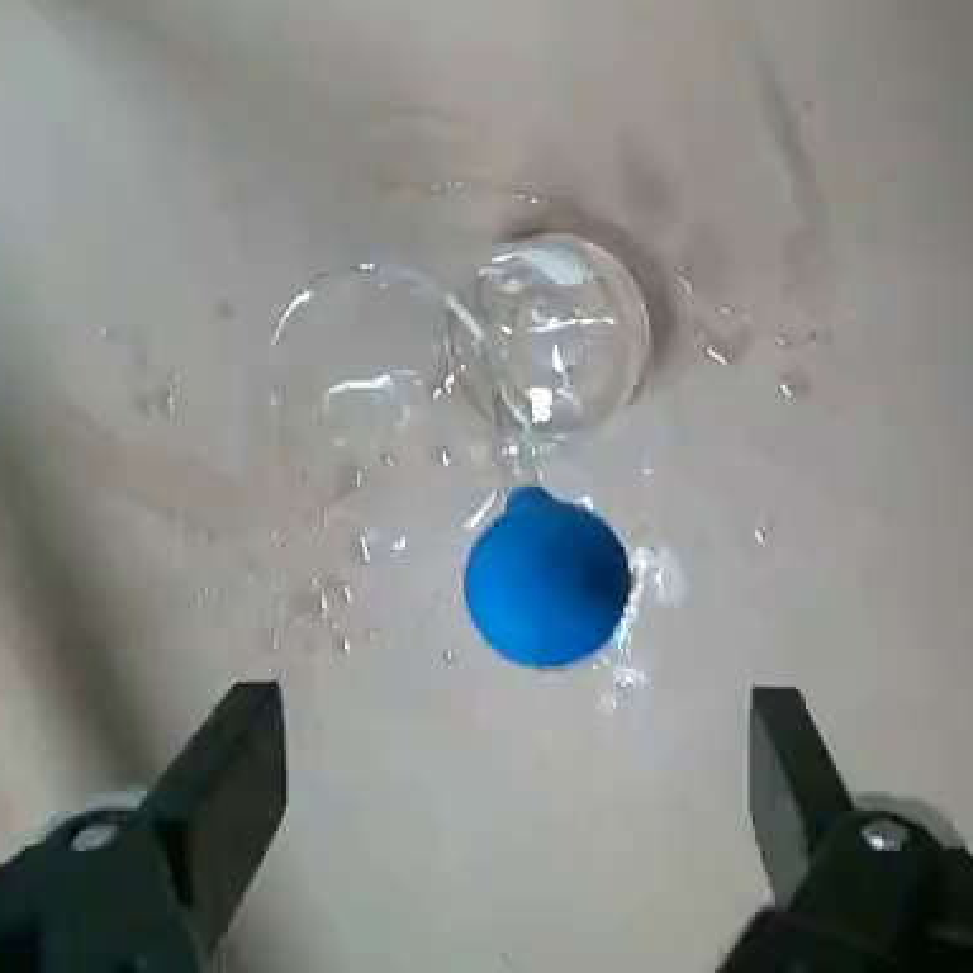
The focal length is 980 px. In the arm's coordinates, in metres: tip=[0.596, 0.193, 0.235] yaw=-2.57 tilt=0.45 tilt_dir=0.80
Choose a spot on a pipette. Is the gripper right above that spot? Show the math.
Pipette: pixel (548, 576)
Going straight down, the gripper lands at: (612, 619)
Offset right in the picture ≈ -0.012 m
Offset up in the picture ≈ 0.008 m
Picture right, in the arm's axes = (cos(yaw), sin(yaw)) = (cos(-2.57), sin(-2.57)) = (-0.841, -0.541)
Picture up, in the arm's axes = (-sin(yaw), cos(yaw)) = (0.541, -0.841)
Move = offset right × picture right + offset up × picture up = -0.012 × (-0.841, -0.541) + 0.008 × (0.541, -0.841) = (0.014, 0.000) m
Target = tip + move = (0.596, 0.193) + (0.014, 0.000) = (0.610, 0.193) m
Distance to move = √(0.014² + 0.000²) = 0.014 m
Lined up (within 0.02 m)? 0.014 < 0.02, so yes
